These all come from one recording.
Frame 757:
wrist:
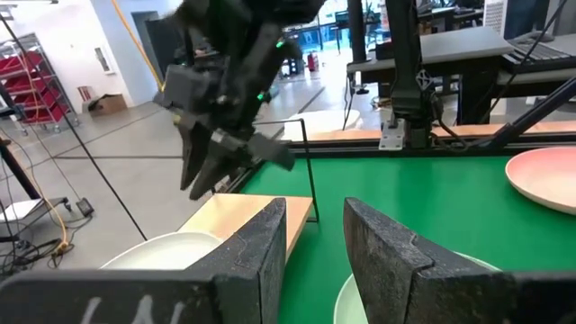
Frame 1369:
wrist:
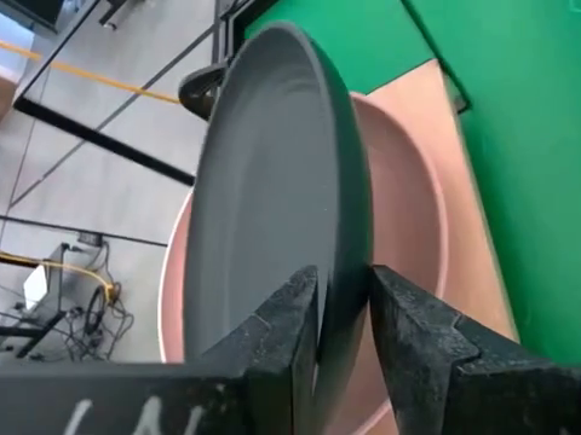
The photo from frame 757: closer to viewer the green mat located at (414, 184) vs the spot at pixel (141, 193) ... The green mat located at (414, 184)
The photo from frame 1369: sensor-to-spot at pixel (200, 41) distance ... 92.0 in
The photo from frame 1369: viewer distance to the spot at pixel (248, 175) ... 8.7 in
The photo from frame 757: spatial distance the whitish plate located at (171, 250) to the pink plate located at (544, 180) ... 23.3 in
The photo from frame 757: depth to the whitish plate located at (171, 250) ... 14.4 in
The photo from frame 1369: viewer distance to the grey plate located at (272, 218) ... 7.5 in
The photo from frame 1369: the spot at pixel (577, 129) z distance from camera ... 7.2 in
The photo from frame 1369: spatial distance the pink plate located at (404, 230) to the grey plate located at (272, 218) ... 2.5 in
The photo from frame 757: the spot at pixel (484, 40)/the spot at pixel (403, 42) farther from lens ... The spot at pixel (484, 40)
